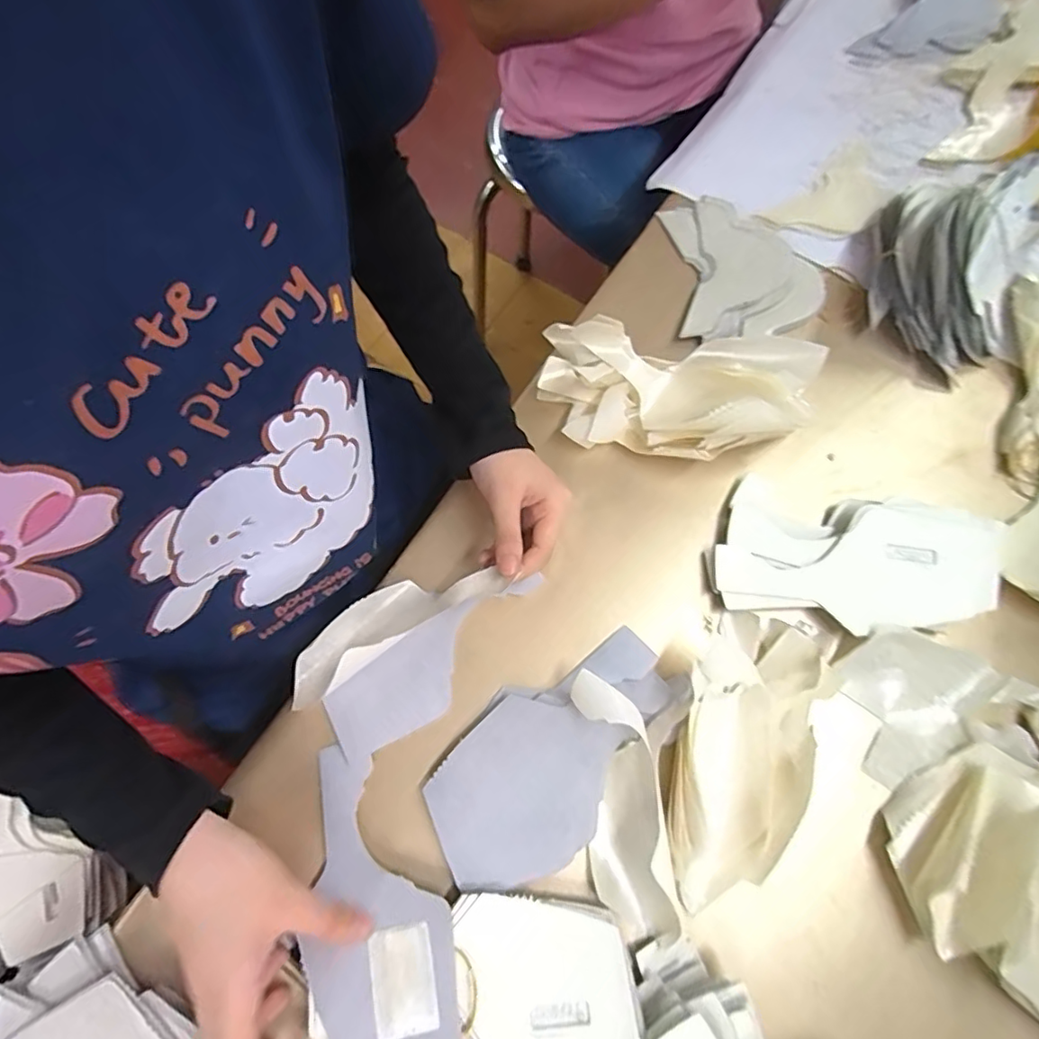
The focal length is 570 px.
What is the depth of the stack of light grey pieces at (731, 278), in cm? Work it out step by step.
Endpoints: (657, 214), (817, 315)
Physical size ≈ 17.0 cm
Size in pixels = √((817 − 657)² + (315 − 214)²) = 189 px
Depth = focal length × physical size ÷ size in pixels = 570 × 17.0 ÷ 189 = 51.3 cm
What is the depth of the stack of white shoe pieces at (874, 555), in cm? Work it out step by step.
Endpoints: (713, 546), (998, 593)
Physical size ≈ 21.4 cm
Size in pixels = √((998 − 713)² + (593 − 546)²) = 289 px
Depth = focal length × physical size ÷ size in pixels = 570 × 21.4 ÷ 289 = 42.2 cm
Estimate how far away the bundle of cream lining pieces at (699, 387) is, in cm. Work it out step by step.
Endpoints: (538, 376), (809, 406)
Physical size ≈ 21.5 cm
Size in pixels = √((809 − 538)² + (406 − 376)²) = 273 px
Depth = focal length × physical size ÷ size in pixels = 570 × 21.5 ÷ 273 = 44.9 cm
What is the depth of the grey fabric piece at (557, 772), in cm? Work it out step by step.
Endpoints: (653, 651), (453, 880)
Physical size ≈ 20.7 cm
Size in pixels = √((653 − 453)² + (880 − 651)²) = 304 px
Depth = focal length × physical size ÷ size in pixels = 570 × 20.7 ÷ 304 = 38.8 cm
